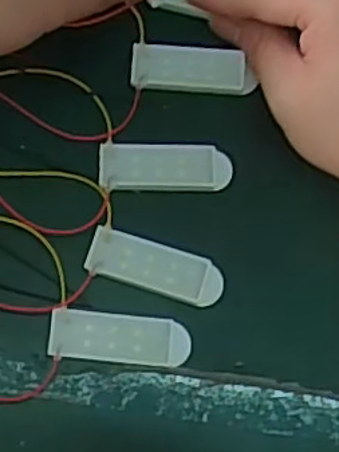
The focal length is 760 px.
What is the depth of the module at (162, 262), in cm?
32.7
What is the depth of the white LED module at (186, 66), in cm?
35.1
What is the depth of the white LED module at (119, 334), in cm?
32.1
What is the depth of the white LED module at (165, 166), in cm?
33.9
